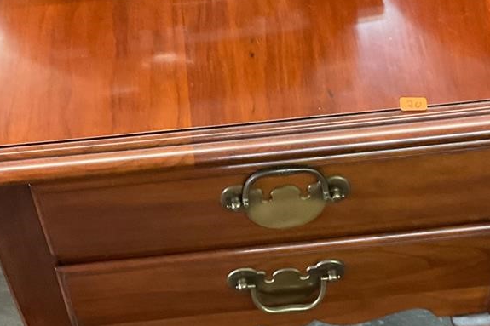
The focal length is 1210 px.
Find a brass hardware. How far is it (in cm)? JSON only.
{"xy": [285, 198], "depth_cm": 101.6}
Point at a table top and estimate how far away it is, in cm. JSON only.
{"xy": [272, 24], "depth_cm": 104.9}
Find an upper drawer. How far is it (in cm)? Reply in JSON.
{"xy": [282, 203], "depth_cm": 102.0}
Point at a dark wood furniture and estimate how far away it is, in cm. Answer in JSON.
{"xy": [279, 128], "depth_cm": 97.1}
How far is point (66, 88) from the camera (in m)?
1.00
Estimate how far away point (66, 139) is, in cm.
96.7
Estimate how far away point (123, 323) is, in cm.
113.1
